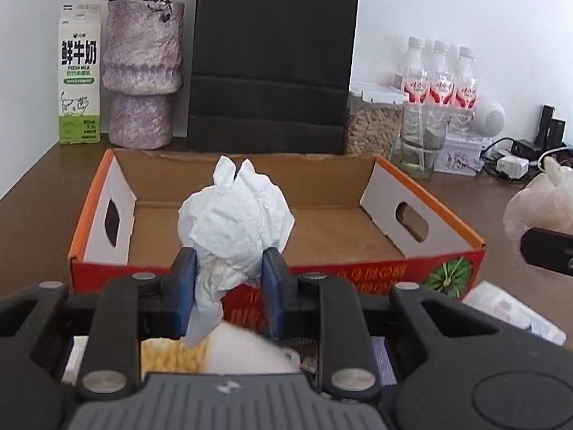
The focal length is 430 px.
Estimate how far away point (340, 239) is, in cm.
46.2
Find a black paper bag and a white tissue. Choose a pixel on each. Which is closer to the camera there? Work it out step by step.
Black paper bag: pixel (273, 40), depth ≈ 65.4 cm
White tissue: pixel (238, 217), depth ≈ 14.9 cm
Depths: 14.9 < 65.4
Answer: white tissue
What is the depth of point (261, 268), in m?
0.15
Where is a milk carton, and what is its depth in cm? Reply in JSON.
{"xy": [80, 22], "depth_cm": 64.4}
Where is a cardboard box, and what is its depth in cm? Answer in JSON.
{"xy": [368, 224], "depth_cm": 49.8}
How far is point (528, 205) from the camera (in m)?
0.18
